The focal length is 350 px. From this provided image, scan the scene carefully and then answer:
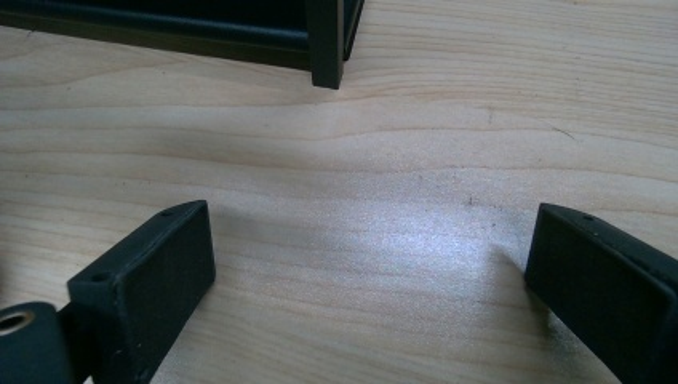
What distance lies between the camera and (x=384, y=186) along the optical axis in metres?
0.147

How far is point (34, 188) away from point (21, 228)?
0.065 ft

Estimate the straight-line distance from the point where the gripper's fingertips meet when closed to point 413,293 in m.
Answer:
0.038

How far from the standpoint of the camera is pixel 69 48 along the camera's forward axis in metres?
0.200

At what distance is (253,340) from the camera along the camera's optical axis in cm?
12.0

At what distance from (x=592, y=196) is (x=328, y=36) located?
130mm

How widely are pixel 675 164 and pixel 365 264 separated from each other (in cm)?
14.0

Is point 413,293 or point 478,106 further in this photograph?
point 478,106

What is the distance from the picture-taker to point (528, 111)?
16.4 cm

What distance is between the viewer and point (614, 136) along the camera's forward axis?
0.155 meters

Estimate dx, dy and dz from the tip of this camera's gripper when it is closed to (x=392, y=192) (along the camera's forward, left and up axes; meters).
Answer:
(0.033, -0.014, 0.006)

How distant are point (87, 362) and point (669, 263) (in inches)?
4.20

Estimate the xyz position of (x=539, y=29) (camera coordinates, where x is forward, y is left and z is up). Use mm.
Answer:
(192, -112, 90)

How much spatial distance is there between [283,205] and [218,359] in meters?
0.061

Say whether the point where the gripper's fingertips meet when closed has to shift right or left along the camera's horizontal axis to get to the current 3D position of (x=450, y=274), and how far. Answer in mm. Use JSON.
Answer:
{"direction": "right", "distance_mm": 32}

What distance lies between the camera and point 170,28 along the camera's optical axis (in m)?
0.175

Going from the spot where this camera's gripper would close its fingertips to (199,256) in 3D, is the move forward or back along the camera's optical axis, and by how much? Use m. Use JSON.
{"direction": "back", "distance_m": 0.022}

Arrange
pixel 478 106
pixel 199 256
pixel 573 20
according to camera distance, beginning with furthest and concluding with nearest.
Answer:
1. pixel 573 20
2. pixel 478 106
3. pixel 199 256

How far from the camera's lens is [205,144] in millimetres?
162

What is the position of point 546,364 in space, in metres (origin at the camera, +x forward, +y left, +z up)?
(0.114, -0.069, -0.057)

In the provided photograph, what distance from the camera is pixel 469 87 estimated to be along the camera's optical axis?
0.566ft

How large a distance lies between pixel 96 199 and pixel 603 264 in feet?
0.586

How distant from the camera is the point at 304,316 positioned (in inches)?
4.87

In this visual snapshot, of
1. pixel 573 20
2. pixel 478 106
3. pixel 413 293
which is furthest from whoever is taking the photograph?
pixel 573 20

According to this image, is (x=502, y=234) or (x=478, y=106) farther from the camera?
(x=478, y=106)

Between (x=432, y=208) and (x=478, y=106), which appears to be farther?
(x=478, y=106)

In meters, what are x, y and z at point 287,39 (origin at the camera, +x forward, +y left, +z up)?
(0.166, 0.025, 0.073)
